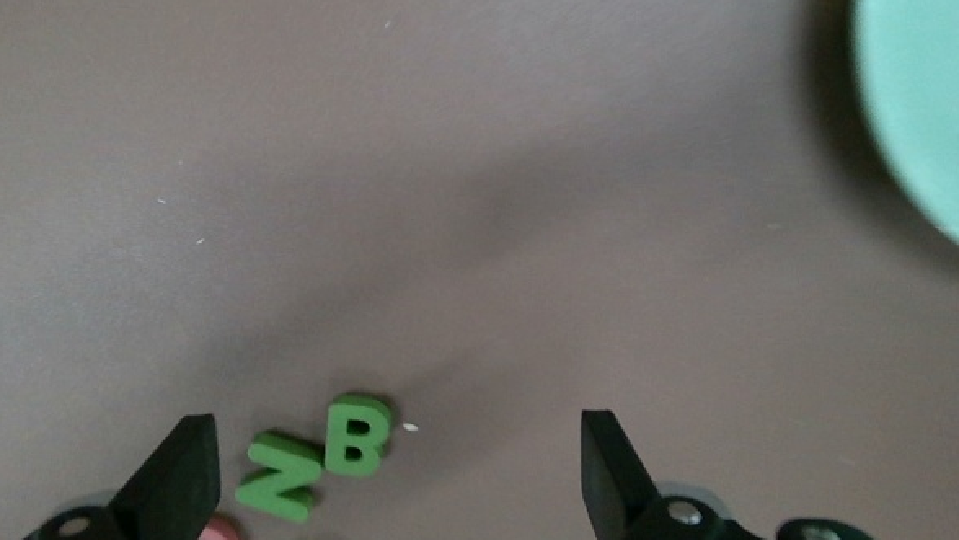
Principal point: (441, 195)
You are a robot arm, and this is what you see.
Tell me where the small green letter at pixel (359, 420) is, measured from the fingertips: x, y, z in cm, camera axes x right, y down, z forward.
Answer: (-2.1, 2.8, 8.2)
